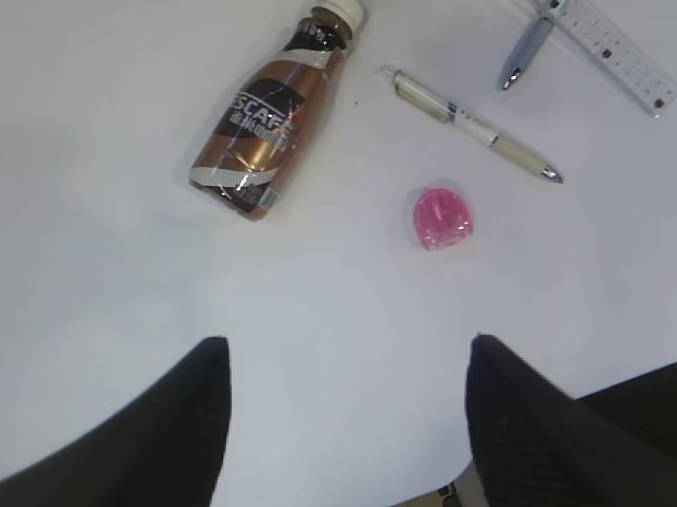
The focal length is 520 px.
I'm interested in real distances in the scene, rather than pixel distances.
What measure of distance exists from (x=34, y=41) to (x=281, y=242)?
0.248 m

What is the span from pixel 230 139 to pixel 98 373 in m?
0.206

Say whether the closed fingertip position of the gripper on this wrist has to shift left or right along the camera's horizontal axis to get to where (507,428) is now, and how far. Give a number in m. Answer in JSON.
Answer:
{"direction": "right", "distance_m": 0.028}

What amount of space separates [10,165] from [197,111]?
0.496 ft

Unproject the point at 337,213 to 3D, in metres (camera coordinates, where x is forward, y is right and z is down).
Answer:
(0.379, -0.001, -0.016)

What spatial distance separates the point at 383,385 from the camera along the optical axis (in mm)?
372

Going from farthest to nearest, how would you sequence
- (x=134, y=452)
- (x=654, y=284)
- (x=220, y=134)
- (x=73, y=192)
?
(x=73, y=192)
(x=654, y=284)
(x=220, y=134)
(x=134, y=452)

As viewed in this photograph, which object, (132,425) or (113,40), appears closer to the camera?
(132,425)

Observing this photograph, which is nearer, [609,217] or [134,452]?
[134,452]

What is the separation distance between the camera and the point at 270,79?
33.6 centimetres

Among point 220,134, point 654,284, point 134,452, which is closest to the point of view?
point 134,452

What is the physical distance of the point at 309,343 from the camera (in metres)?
0.377

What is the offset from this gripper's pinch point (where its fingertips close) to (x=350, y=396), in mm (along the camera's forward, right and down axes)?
(253, 6, 83)

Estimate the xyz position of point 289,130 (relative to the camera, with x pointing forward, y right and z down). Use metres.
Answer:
(0.335, -0.032, -0.068)

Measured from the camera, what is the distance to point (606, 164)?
36.5cm

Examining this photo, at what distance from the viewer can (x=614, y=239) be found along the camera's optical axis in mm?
363

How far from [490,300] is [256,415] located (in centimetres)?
18.7

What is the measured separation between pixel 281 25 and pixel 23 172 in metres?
0.226

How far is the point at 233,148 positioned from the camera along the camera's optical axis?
12.92 inches

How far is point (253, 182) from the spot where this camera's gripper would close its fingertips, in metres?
0.227

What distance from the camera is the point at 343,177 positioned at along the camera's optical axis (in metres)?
0.380

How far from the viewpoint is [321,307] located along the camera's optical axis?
378 mm

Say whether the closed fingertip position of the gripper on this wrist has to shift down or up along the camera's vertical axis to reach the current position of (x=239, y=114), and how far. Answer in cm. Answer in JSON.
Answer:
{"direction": "up", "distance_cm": 10.9}

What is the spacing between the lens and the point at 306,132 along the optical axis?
13.72 inches

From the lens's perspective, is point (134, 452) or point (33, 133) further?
point (33, 133)

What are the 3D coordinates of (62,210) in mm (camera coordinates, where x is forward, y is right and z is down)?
(397, -209, -19)

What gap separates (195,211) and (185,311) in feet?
0.243
